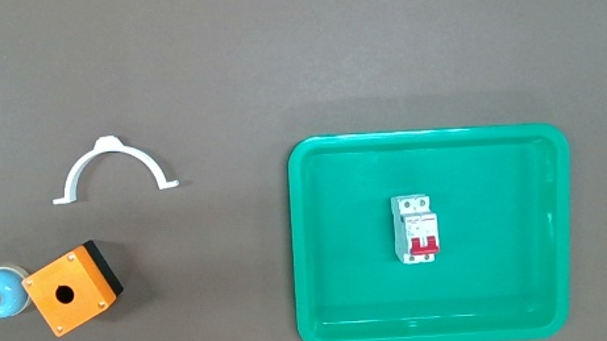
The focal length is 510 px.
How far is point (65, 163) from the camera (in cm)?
62.6
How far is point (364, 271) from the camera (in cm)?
63.9
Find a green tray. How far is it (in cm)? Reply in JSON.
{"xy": [493, 285], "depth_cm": 64.0}
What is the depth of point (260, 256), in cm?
63.9
